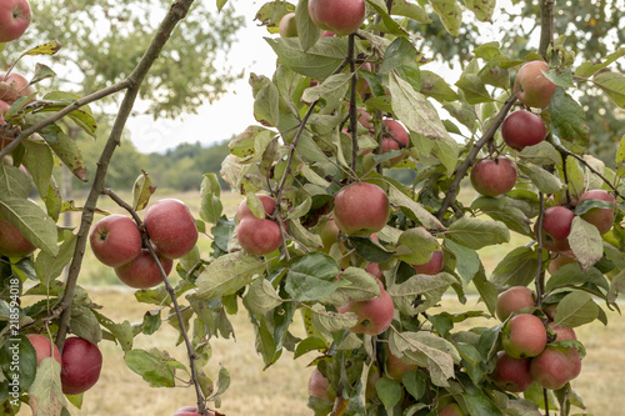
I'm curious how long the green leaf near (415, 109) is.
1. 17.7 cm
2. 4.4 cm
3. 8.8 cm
3.
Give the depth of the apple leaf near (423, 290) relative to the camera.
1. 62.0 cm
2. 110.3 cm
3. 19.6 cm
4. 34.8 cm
2.
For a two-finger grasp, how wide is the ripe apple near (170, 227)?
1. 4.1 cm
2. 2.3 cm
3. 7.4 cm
3.
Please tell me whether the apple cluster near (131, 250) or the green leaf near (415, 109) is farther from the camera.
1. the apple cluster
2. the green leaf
1.
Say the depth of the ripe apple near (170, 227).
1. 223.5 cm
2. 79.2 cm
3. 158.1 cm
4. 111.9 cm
4.
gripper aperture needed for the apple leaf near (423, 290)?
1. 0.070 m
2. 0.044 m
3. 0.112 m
2.
